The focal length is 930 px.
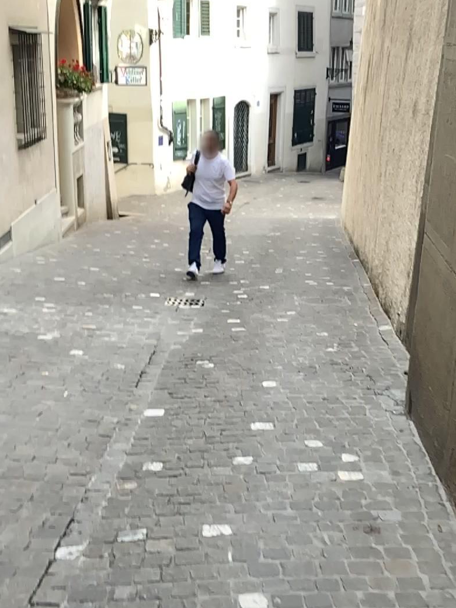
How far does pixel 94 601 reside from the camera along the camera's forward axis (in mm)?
2870

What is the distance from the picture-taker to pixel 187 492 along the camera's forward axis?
376cm

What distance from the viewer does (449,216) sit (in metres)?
4.15

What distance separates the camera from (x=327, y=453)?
13.9 ft

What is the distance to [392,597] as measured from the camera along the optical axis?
2.89 meters

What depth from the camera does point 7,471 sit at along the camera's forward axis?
3.97 m
